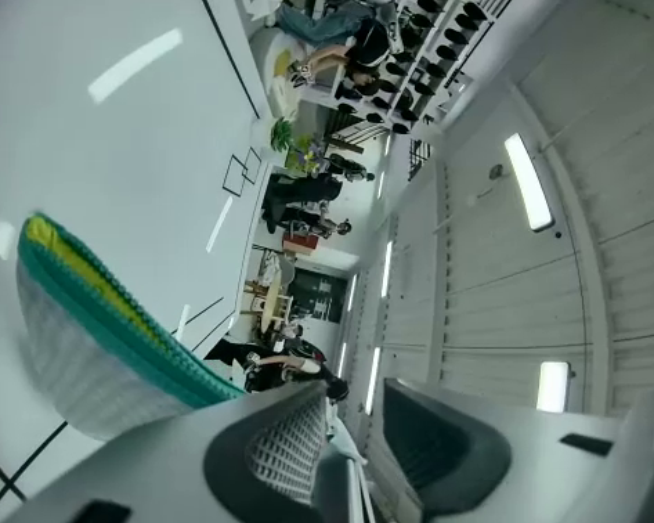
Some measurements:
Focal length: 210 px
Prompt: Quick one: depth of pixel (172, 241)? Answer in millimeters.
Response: I'd estimate 275 millimeters.

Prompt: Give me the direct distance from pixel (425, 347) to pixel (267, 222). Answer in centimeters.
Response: Around 275.2 centimeters, point to point.

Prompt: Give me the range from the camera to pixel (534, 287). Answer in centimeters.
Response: Looks like 136.0 centimeters.

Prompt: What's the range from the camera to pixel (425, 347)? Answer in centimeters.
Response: It's roughly 274.4 centimeters from the lens.

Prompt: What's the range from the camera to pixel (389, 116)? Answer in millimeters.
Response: The depth is 2687 millimeters.

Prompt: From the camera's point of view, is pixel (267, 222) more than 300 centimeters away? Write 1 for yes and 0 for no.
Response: 0

